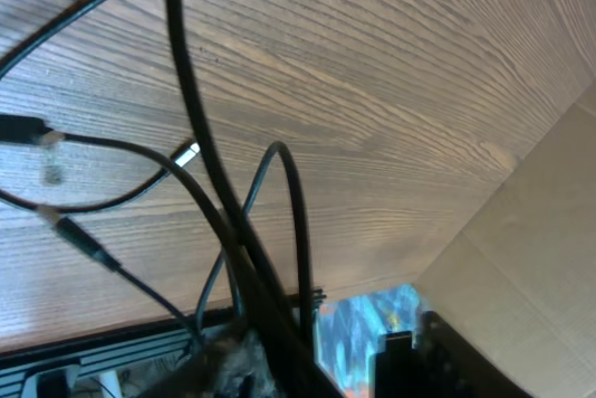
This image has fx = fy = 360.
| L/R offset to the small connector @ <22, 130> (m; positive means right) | -0.213 |
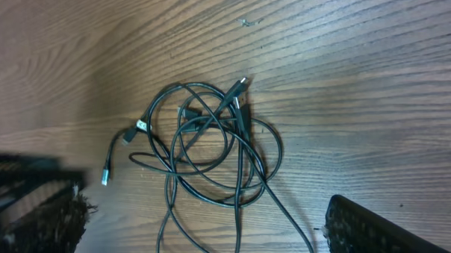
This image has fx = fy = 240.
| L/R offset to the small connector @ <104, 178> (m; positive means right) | -0.167 |
